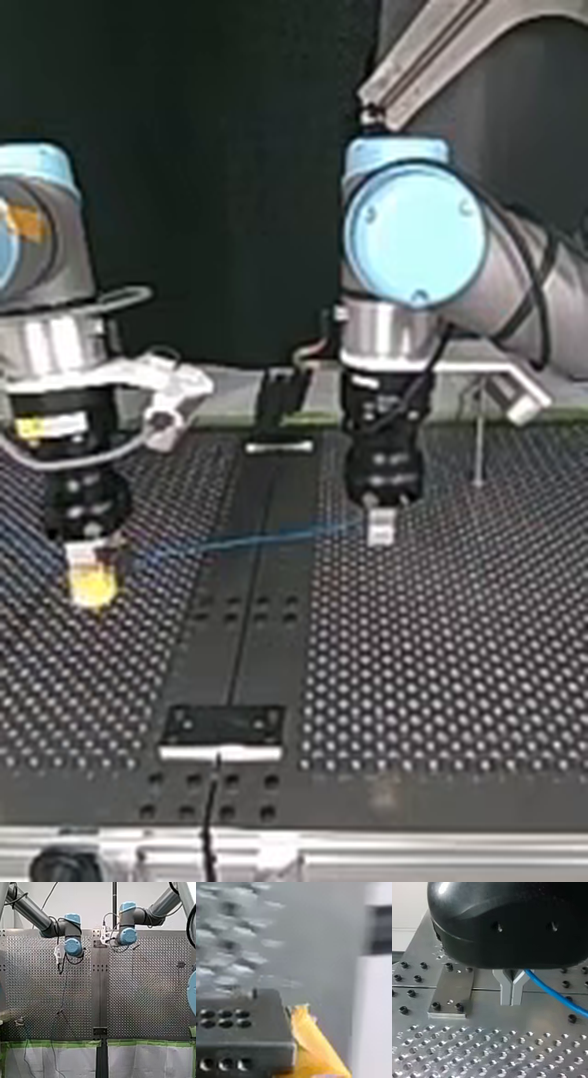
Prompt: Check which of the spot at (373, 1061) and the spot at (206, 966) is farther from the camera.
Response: The spot at (373, 1061)

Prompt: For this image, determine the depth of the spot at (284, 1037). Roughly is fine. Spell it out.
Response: One hundred thirteen millimetres

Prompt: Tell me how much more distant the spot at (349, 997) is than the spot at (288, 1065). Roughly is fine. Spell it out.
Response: Two hundred five millimetres

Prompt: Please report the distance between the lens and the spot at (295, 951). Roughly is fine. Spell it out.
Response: Three hundred millimetres

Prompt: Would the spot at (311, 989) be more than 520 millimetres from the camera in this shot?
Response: No

